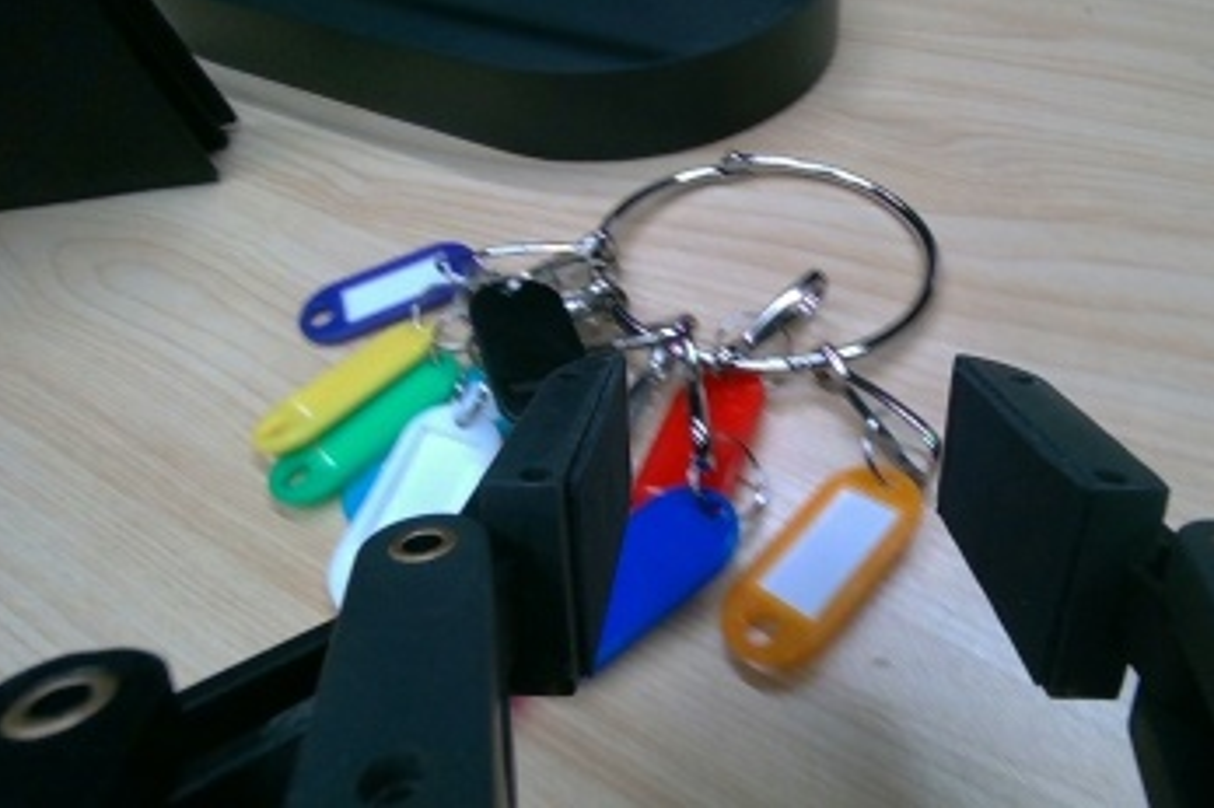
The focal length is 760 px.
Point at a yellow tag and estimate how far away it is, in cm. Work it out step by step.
Location: (313, 410)
Endpoints: (261, 446), (429, 326)
Size in the image = sqrt((429 - 261)**2 + (446 - 326)**2) = 206 px
Actual size ~ 4.4 cm
Distance = focal length * actual size / size in the image = 760 * 4.4 / 206 = 16.2 cm
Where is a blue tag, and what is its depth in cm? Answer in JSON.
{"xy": [683, 522], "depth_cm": 14.3}
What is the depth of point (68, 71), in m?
0.211
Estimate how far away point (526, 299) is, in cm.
17.1
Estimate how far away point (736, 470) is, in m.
0.154
